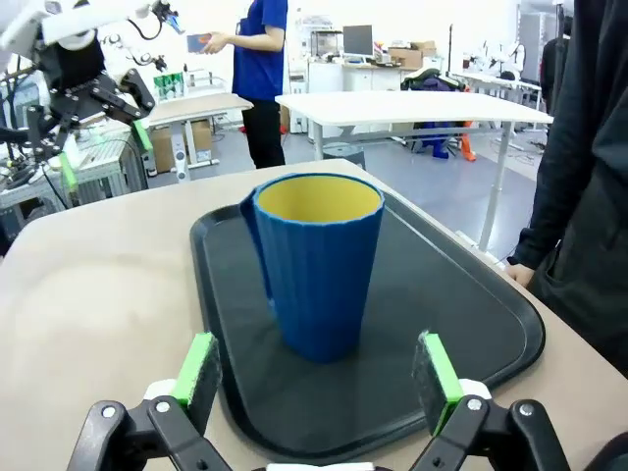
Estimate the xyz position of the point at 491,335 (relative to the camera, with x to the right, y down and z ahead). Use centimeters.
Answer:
(14.7, 7.5, 26.4)

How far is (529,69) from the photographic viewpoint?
193.35 inches

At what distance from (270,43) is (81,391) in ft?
5.381

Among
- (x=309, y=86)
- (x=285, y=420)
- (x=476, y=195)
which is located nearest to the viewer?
(x=285, y=420)

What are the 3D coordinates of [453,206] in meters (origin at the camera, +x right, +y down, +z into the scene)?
(1.022, -0.281, 2.466)

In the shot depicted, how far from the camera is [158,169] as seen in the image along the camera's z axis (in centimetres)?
299.5

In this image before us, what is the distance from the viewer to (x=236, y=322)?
287 mm

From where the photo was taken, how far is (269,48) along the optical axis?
1488mm

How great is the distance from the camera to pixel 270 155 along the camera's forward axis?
6.054 ft

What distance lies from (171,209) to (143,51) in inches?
130.64

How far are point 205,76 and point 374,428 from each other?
3671mm

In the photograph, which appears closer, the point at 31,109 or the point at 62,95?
the point at 31,109

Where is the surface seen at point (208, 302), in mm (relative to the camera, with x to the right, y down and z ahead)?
(-92, 50, 296)

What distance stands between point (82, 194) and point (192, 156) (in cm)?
162.8

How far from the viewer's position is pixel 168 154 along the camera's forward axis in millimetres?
2939

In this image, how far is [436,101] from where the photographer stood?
130.9 centimetres

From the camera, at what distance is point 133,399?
0.717 ft

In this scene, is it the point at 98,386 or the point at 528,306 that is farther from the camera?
the point at 528,306

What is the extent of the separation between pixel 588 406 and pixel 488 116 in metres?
1.188

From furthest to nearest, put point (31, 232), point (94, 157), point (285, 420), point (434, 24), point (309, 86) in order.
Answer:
point (434, 24), point (309, 86), point (94, 157), point (31, 232), point (285, 420)

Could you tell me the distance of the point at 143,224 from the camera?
44.4 cm

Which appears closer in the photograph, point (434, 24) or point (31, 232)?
point (31, 232)

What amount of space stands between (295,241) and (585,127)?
0.372 m
